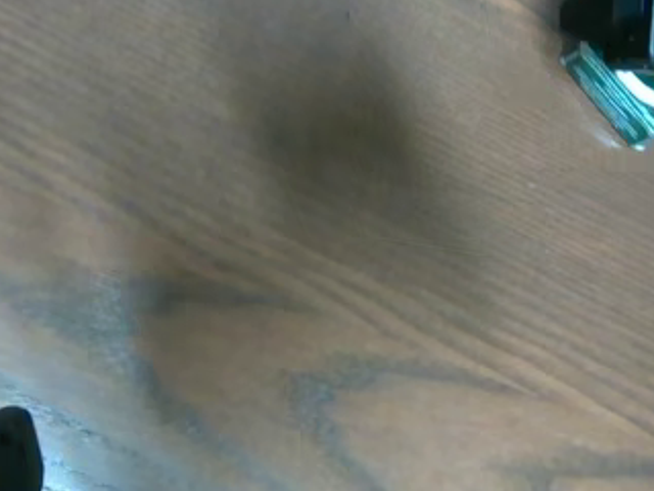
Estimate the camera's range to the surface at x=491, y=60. 33.4 centimetres
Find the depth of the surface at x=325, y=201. 29.8 centimetres
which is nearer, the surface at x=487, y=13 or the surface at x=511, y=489 the surface at x=511, y=489
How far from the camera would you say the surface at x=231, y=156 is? 29.1 centimetres
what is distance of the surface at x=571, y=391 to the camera 31.0 centimetres
